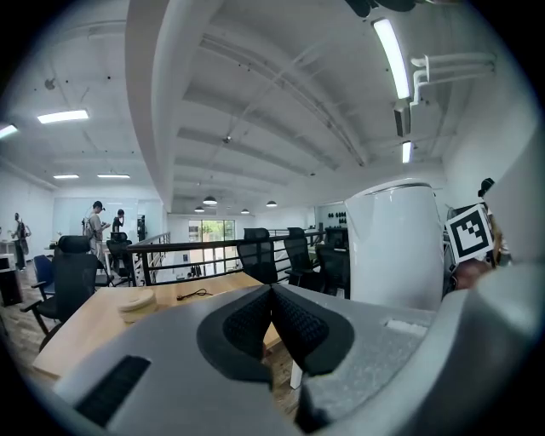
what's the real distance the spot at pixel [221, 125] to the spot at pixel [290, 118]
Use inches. Roughly 67.1in in a straight line.
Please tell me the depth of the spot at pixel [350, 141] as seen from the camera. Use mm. I'd estimate 2890mm.
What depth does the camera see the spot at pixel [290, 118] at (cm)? I'd say 255.0cm.
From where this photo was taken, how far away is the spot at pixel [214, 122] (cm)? Depth: 253.4cm.
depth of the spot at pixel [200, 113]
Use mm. It's 2178mm away.
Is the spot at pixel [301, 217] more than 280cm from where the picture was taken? yes
